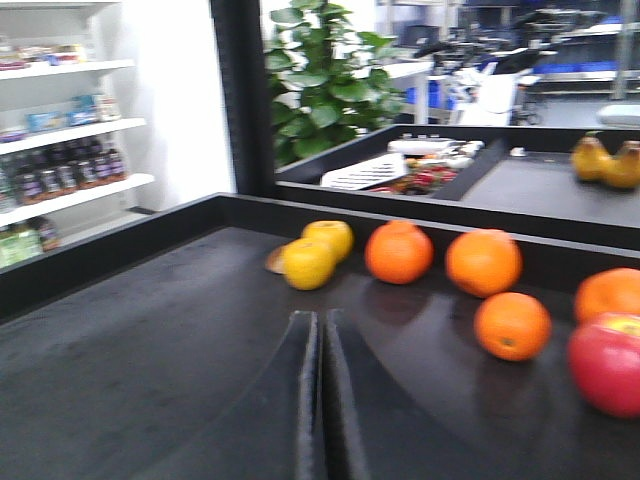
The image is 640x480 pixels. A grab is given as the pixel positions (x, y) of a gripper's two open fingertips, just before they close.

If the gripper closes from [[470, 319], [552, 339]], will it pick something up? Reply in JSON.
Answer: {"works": true}

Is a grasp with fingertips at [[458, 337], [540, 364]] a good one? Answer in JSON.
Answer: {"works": false, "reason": "misses"}

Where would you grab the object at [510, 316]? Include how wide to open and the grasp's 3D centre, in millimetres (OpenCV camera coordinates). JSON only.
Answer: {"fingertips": [[470, 322], [557, 333]], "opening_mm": 90, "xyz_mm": [218, 119, 565]}

